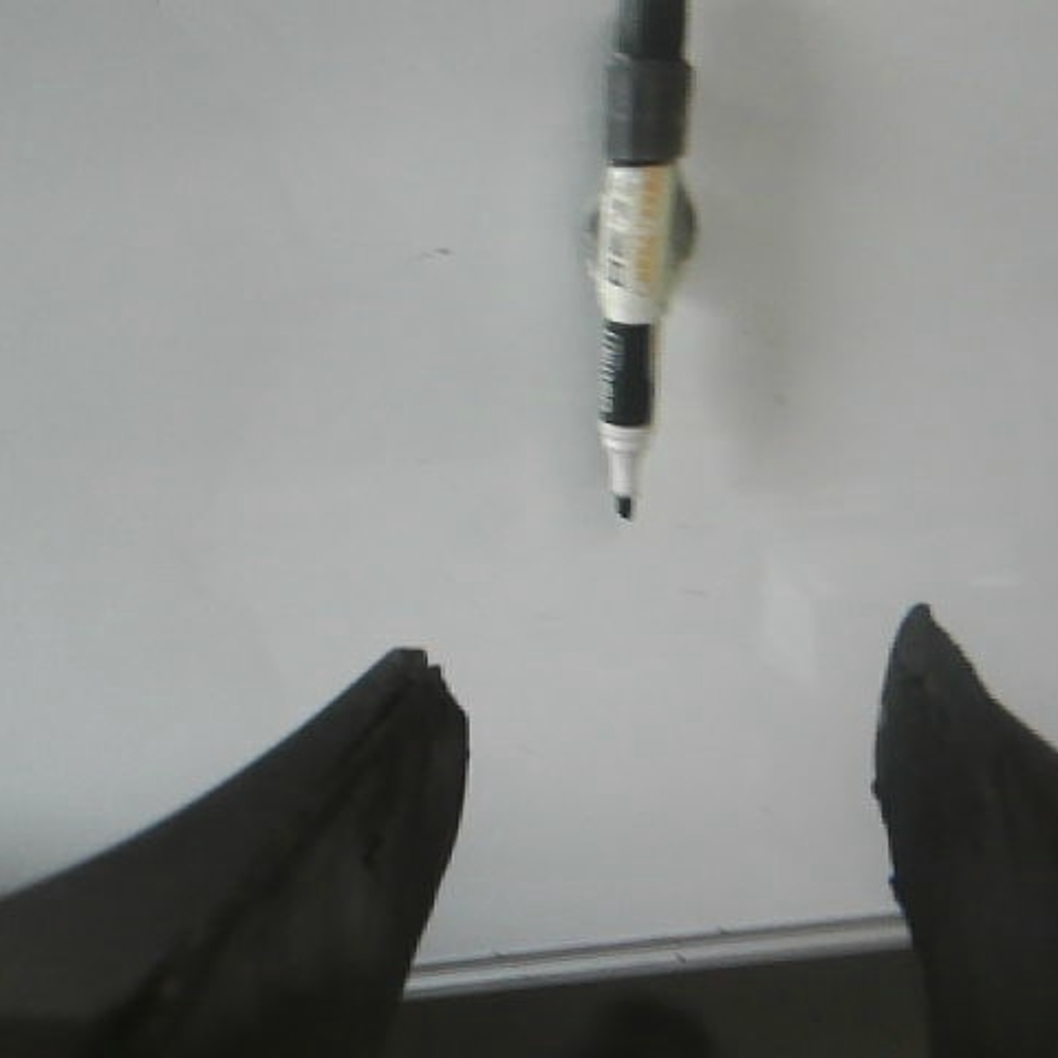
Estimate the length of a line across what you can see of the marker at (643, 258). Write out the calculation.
True size ≈ 2.1 cm
Endpoints: (597, 255), (680, 262)
Size in the image = √((680 - 597)² + (262 - 255)²) = 83 px
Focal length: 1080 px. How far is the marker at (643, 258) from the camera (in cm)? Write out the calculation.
Distance from the camera = focal length · true size / size in the image = 1080 · 2.1 / 83 = 27.3 cm
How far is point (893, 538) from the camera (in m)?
0.33
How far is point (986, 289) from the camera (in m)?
0.30
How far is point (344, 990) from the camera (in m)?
0.09
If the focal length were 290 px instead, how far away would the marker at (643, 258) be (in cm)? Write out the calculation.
Distance from the camera = focal length · true size / size in the image = 290 · 2.1 / 83 = 7.3 cm
